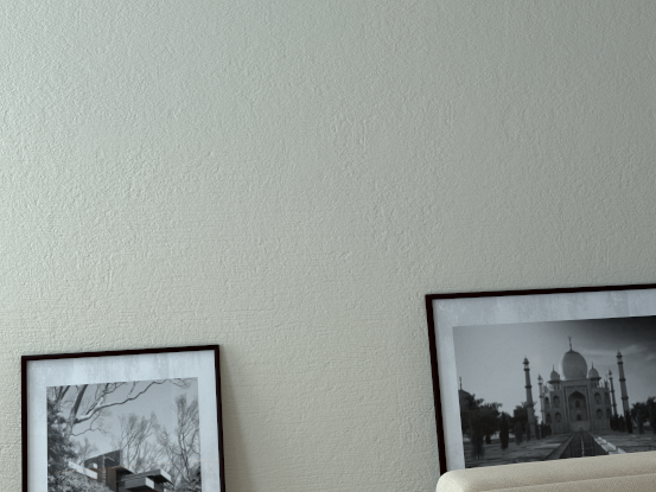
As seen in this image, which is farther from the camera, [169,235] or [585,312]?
[585,312]

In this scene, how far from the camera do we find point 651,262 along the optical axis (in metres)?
4.36

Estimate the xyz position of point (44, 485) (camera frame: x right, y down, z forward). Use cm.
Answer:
(-99, 84, 382)

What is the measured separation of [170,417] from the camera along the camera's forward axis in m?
3.94

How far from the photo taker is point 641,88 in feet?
14.3

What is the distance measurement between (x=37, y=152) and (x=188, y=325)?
2.74 ft

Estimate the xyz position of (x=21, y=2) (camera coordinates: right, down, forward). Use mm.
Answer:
(-1113, -890, 3930)

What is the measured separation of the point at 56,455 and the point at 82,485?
140 mm

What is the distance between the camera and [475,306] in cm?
419

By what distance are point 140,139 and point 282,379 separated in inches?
41.6

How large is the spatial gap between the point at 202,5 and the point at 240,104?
0.40 m

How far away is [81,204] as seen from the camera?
13.0 feet

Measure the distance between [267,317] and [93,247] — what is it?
69cm

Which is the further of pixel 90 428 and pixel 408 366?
pixel 408 366

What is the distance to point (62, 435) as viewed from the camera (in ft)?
12.7

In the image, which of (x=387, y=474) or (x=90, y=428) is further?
(x=387, y=474)

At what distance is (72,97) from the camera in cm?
396

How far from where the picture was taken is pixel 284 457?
13.3 feet

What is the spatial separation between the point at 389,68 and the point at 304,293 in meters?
0.96

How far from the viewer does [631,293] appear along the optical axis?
4317 millimetres

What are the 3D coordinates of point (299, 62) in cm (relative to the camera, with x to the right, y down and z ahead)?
(-11, -72, 411)
